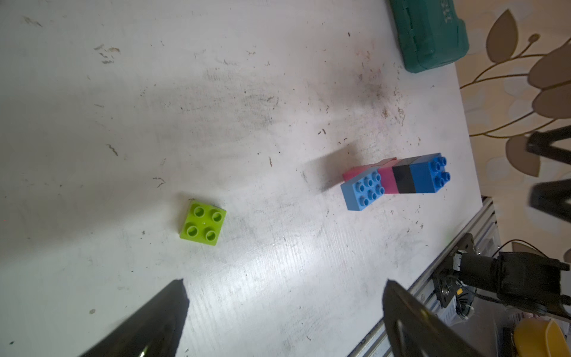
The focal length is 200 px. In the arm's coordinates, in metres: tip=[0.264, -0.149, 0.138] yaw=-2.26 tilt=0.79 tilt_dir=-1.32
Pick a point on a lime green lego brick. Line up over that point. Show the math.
Lime green lego brick: pixel (205, 217)
Spot straight below the gripper: (221, 247)
Offset right in the image ≈ -0.021 m
Offset up in the image ≈ 0.030 m
Image right, in the arm's axes = (cos(yaw), sin(yaw)) = (cos(-2.26), sin(-2.26)) = (-0.636, -0.772)
Image up, in the arm's axes = (-sin(yaw), cos(yaw)) = (0.772, -0.636)
Move = offset right × image right + offset up × image up = -0.021 × (-0.636, -0.772) + 0.030 × (0.772, -0.636) = (0.037, -0.003) m
Goal = tip + move = (0.264, -0.149) + (0.037, -0.003) = (0.301, -0.152) m
Length of the move = √(0.037² + (-0.003)²) = 0.037 m
Already lined up (within 0.02 m)? 0.037 ≥ 0.02, so no
